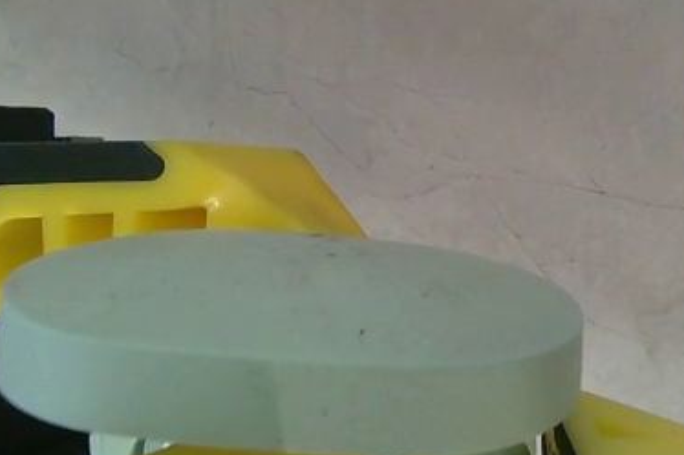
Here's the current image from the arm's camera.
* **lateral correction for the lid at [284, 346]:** Left 0.014 metres.
